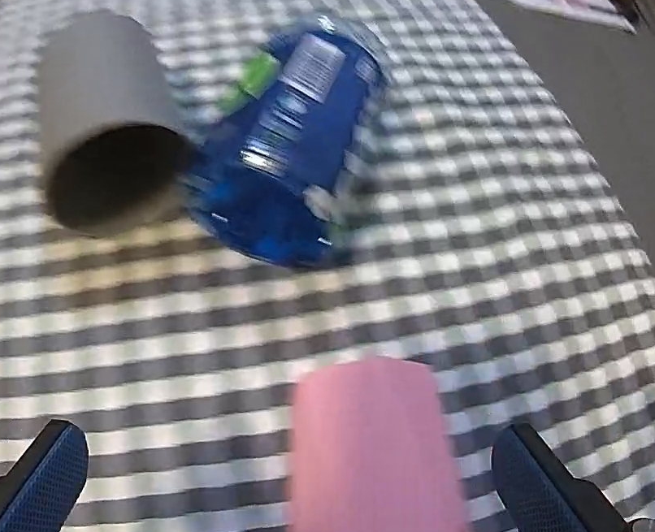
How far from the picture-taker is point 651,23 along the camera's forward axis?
84.3cm

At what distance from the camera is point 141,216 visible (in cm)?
22.9

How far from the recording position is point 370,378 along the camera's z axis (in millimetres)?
155

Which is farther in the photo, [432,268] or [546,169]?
[546,169]

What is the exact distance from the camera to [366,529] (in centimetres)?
12.7

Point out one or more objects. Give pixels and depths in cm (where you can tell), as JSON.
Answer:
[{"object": "grey cup", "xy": [106, 127]}, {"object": "pink cup", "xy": [378, 509], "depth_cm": 13.1}, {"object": "blue plastic bottle", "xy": [292, 152], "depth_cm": 17.8}, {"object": "checked table", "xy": [512, 184], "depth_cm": 26.7}]

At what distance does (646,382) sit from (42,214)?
32.5 centimetres

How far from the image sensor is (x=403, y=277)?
0.763ft

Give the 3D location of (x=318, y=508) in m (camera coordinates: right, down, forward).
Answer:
(-0.002, 0.072, 0.136)

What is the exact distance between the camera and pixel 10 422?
0.574 ft

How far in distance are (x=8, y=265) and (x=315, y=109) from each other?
0.17m

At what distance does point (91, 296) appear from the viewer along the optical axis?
0.21 metres

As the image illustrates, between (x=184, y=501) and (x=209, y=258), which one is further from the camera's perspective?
(x=209, y=258)

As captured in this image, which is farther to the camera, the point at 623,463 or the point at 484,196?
the point at 484,196

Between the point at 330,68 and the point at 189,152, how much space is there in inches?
2.75

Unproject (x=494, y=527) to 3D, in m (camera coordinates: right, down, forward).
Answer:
(0.071, 0.108, 0.180)

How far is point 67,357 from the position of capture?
0.634ft

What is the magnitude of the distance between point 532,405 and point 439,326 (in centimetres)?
5.8
